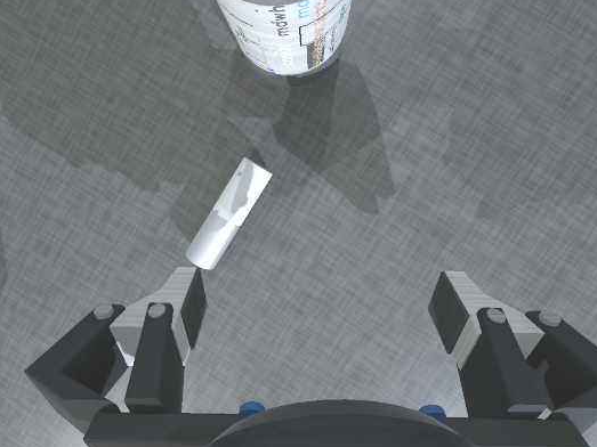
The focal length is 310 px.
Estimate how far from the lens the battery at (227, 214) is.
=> approx. 12.8 centimeters
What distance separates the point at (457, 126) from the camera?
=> approx. 13.4 centimeters
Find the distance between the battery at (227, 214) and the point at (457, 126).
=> approx. 10.6 centimeters
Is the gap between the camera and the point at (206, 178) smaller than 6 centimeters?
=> no
